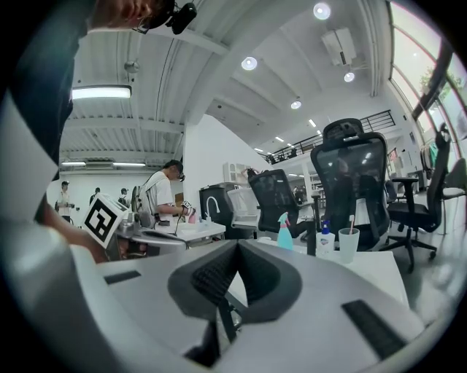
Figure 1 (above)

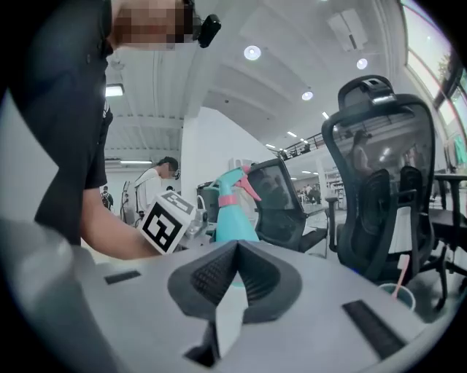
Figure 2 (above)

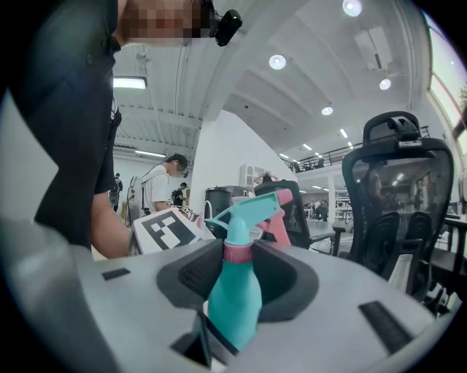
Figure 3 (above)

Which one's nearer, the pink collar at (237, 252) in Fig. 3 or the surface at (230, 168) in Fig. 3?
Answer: the pink collar at (237, 252) in Fig. 3
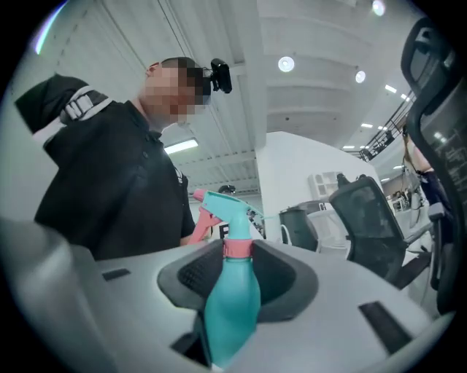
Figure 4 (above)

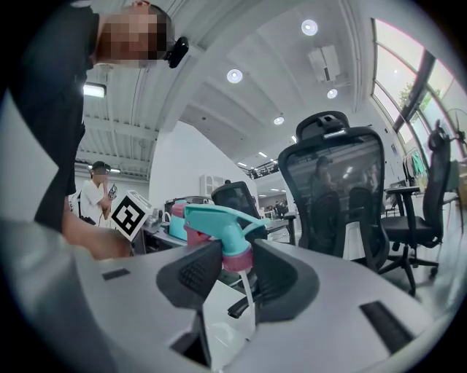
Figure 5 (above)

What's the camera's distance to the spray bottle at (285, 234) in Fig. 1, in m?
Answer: about 0.49 m
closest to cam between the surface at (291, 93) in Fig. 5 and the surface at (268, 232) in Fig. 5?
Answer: the surface at (268, 232) in Fig. 5
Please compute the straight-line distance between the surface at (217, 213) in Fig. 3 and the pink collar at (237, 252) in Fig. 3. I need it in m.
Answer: about 1.43 m
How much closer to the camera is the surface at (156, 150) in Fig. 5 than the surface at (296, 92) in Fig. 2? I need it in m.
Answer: 1.76 m
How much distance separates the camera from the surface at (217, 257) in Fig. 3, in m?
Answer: about 0.09 m
